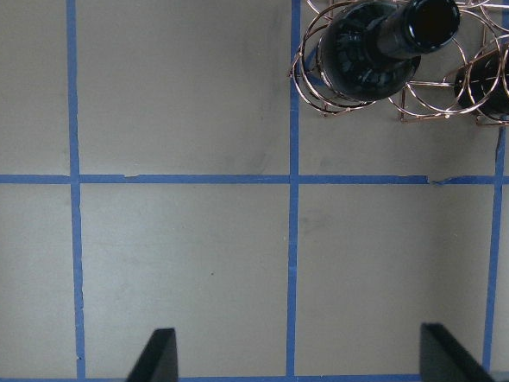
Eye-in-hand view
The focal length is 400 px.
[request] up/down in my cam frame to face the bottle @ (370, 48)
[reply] Up.
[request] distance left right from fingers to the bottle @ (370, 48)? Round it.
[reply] Right by 0.05 meters.
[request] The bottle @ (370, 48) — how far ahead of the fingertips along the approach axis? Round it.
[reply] 0.10 meters.
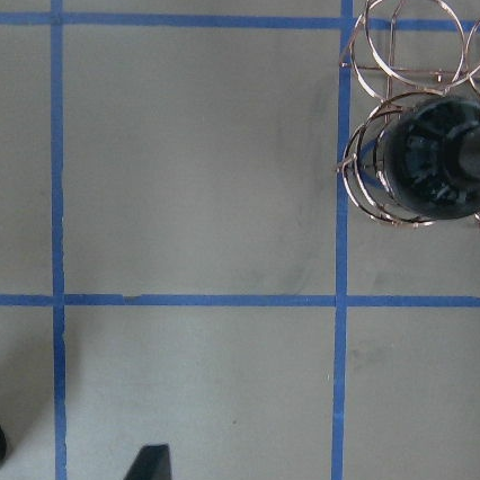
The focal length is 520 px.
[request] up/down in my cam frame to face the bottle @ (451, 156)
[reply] Up.
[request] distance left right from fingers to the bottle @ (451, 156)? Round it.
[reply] Right by 0.07 meters.
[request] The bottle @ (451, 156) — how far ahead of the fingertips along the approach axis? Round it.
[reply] 0.10 meters.
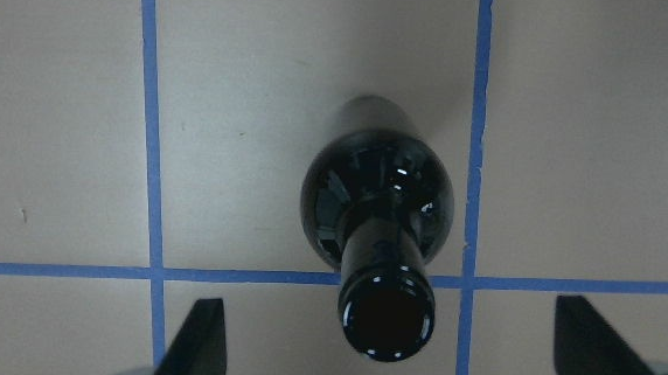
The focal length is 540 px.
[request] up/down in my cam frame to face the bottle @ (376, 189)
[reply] Up.
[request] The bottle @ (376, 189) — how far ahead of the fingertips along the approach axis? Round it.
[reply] 0.07 meters.
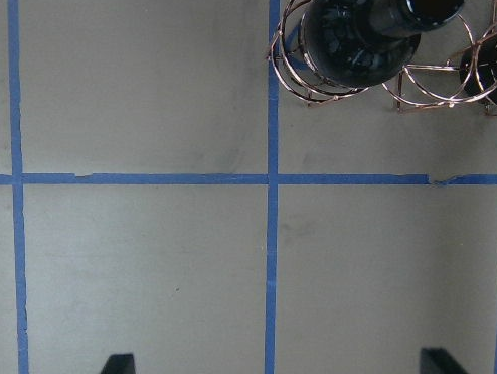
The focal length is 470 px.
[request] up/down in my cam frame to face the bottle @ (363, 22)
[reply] Up.
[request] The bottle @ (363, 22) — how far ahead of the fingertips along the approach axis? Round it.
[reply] 0.10 meters.
